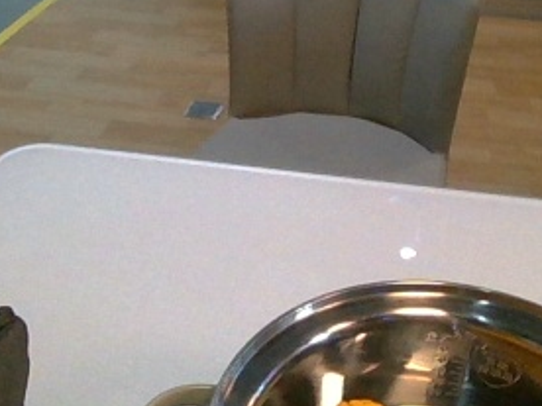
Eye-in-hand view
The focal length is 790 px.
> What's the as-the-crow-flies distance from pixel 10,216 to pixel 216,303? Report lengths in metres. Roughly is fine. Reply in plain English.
The direct distance between pixel 10,216 and pixel 216,303 works out to 0.24 metres.
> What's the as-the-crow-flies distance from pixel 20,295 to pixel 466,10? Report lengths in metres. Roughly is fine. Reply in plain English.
The direct distance between pixel 20,295 and pixel 466,10 works out to 0.95 metres.
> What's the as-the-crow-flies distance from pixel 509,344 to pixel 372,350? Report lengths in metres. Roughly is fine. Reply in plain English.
The direct distance between pixel 509,344 and pixel 372,350 works out to 0.08 metres.
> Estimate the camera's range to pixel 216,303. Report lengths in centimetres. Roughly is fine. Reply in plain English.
The camera is separated from pixel 216,303 by 66 centimetres.
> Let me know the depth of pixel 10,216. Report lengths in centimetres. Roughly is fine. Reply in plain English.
Pixel 10,216 has a depth from the camera of 76 centimetres.
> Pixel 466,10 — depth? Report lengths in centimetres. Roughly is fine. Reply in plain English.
Measured from the camera, pixel 466,10 is 133 centimetres away.
